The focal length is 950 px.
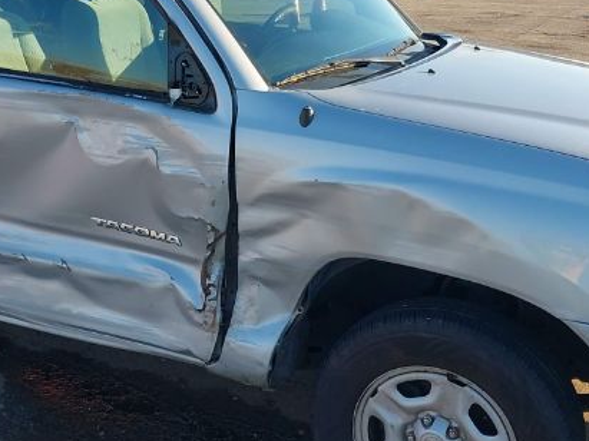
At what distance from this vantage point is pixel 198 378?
4.06 metres

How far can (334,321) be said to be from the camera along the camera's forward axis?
3.30 m

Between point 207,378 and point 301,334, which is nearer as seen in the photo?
point 301,334

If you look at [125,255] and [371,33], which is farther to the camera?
[371,33]

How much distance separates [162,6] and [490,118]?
1080 mm

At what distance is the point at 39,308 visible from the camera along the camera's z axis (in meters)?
3.33

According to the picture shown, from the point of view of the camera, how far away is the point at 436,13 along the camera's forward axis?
19434 mm

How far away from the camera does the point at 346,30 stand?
367 cm

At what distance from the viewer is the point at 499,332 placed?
2.72m

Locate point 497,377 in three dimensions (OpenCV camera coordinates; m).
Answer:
(0.56, 0.44, 2.70)

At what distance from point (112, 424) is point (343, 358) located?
114 cm

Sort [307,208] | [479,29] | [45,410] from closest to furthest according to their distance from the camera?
[307,208]
[45,410]
[479,29]

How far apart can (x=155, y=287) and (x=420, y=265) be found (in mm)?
901

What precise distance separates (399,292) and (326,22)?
3.69 ft

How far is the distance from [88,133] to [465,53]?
5.39 feet

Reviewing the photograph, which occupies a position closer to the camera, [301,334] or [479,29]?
[301,334]

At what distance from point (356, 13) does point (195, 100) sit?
3.82ft

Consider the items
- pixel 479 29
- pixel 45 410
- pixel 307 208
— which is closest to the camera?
pixel 307 208

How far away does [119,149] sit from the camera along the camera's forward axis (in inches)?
119

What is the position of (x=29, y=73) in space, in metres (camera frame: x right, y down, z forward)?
(-0.92, -0.51, 3.22)

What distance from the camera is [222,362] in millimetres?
3066

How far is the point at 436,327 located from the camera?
2.76 metres

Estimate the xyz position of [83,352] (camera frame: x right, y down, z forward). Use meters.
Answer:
(-0.94, 0.59, 4.18)
